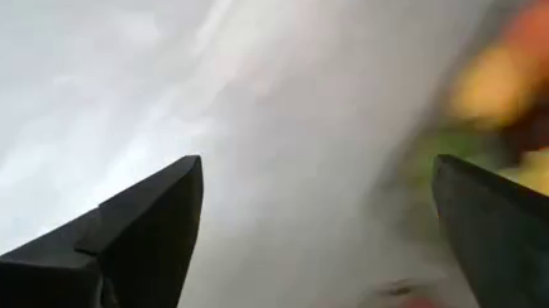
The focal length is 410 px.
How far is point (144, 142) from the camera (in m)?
0.27
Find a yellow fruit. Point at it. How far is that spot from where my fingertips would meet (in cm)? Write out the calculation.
Where the fingertips would meet: pixel (317, 177), depth ≈ 11.0 cm
Yellow fruit: pixel (496, 83), depth ≈ 27.4 cm
Ahead = object depth - fingertip depth = 27.4 - 11.0 = 16.4 cm
Right of the fingertips ≈ 13.6 cm
Down from the fingertips ≈ -3.4 cm
Straight-line distance = sqrt(ahead^2 + right^2 + down^2) = sqrt(16.4^2 + 13.6^2 + (-3.4)^2) = 21.6 cm
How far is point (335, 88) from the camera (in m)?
0.31
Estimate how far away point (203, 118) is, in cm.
28.3
